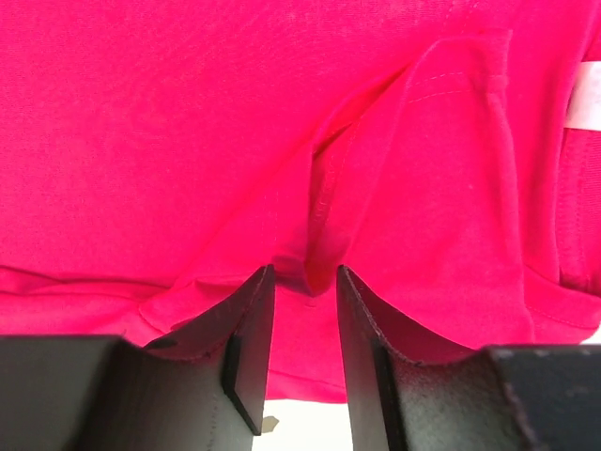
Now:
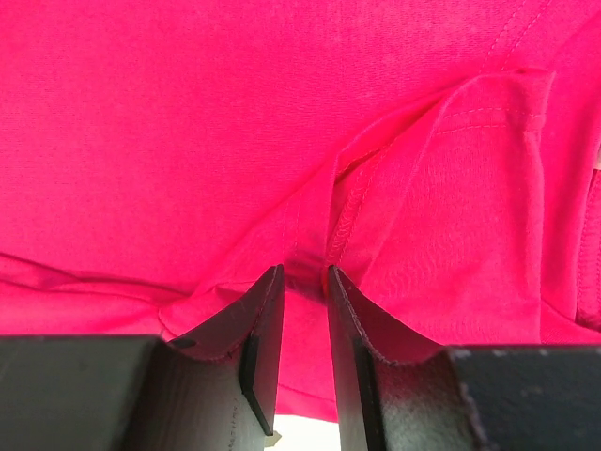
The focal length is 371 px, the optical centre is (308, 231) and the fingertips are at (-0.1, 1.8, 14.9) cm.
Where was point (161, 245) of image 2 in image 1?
[138, 241]
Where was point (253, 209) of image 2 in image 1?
[227, 199]
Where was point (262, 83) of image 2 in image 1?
[221, 67]
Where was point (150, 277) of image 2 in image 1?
[130, 274]
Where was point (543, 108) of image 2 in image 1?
[503, 68]
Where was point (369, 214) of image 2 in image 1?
[345, 196]
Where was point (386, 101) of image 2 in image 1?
[349, 77]
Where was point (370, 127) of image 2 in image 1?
[338, 105]
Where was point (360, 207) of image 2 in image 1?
[335, 190]
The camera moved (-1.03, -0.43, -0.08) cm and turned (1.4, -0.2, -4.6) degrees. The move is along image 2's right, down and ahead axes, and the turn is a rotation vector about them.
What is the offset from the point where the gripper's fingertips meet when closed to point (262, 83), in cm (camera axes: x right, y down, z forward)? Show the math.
Same point in image 1: (221, 67)
Lens distortion: small
With the camera's turn undone = (221, 67) rotated by (-1.4, 0.2, 4.6) degrees = (236, 72)
Shift in x = 236 - 262 = -26 px
Pixels from centre = 236 - 308 = -72 px
Depth = (focal length * move right - pixels from centre * move ahead) / shift = (371 * (-1.03) - (-72) * (-0.08)) / (-26) = (-382.13 - 5.76) / (-26) = -387.89 / (-26) = 14.9 cm
Right of the camera = (x - centre x) * depth / focal length = (262 - 308) * 14.9 / 371 = -1.8 cm
Down from the camera = (y - centre y) * depth / focal length = (83 - 231) * 14.9 / 371 = -5.9 cm
From the fingertips = (right, down, depth) - fingertips = (-1.8, -5.9, 14.9) - (-0.1, 1.8, 14.9) = (-1.7, -7.7, 0.0) cm
Between the fingers? no
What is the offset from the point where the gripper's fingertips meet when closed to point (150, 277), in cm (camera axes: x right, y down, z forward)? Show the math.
Same point in image 1: (130, 274)
Lens distortion: small
With the camera's turn undone = (130, 274) rotated by (-1.4, 0.2, 4.6) degrees = (128, 269)
Shift in x = 128 - 150 = -22 px
Pixels from centre = 128 - 308 = -180 px
Depth = (focal length * move right - pixels from centre * move ahead) / shift = (371 * (-1.03) - (-180) * (-0.08)) / (-22) = (-382.13 - 14.4) / (-22) = -396.53 / (-22) = 18.0 cm
Right of the camera = (x - centre x) * depth / focal length = (150 - 308) * 18.0 / 371 = -7.7 cm
Down from the camera = (y - centre y) * depth / focal length = (277 - 231) * 18.0 / 371 = 2.2 cm
From the fingertips = (right, down, depth) - fingertips = (-7.7, 2.2, 18.0) - (-0.1, 1.8, 14.9) = (-7.6, 0.4, 3.1) cm
Between the fingers? no
